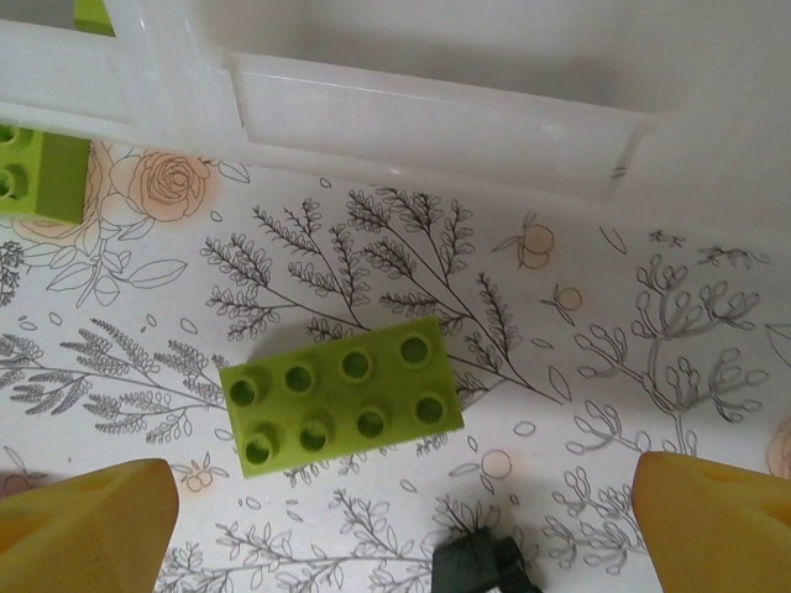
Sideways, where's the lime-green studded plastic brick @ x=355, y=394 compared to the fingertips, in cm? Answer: left by 1.3 centimeters
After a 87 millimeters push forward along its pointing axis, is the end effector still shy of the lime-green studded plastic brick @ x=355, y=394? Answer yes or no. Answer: no
